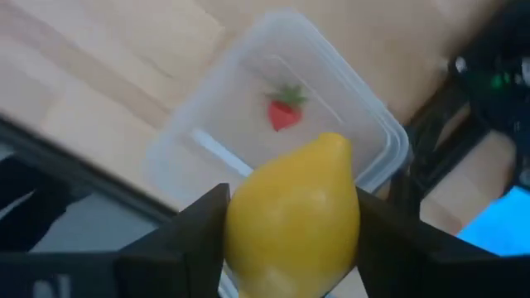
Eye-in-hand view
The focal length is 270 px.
A gripper closing on the red toy strawberry needs an opening of about 4.0 centimeters.
The red toy strawberry appears at a camera distance of 27.0 centimeters.
